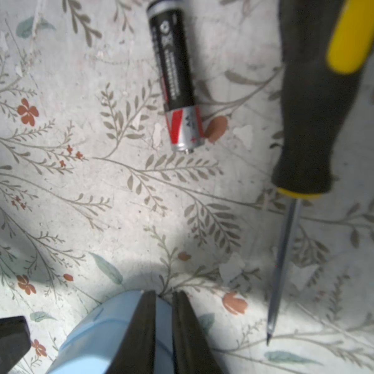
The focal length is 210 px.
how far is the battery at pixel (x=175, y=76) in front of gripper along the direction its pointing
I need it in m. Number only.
0.018
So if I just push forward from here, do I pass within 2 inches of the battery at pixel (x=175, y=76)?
No.
